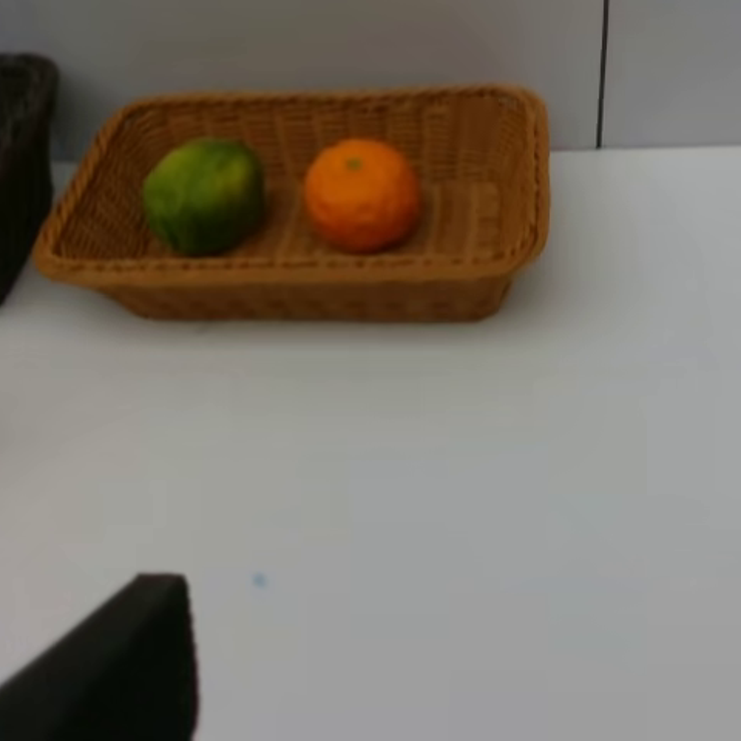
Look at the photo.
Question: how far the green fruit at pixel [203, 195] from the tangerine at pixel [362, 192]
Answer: Around 9.6 cm, point to point.

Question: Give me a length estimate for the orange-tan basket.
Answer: Probably 29.3 cm.

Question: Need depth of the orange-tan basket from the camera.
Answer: Roughly 56.1 cm from the viewpoint.

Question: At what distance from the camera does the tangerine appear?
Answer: The camera is 56.4 cm from the tangerine.

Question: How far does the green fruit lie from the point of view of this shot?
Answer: Estimated at 56.7 cm.

